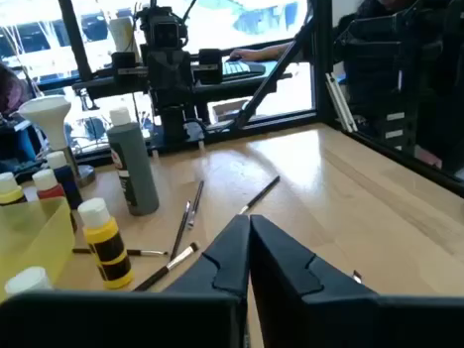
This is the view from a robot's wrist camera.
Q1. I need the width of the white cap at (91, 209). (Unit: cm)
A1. 2.5 cm

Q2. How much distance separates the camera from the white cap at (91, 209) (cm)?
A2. 31.6 cm

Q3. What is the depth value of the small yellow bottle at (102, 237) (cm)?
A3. 32.6 cm

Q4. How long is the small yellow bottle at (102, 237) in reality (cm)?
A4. 10.2 cm

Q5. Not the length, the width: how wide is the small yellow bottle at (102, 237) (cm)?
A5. 3.1 cm

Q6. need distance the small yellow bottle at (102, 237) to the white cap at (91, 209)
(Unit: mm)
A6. 32 mm

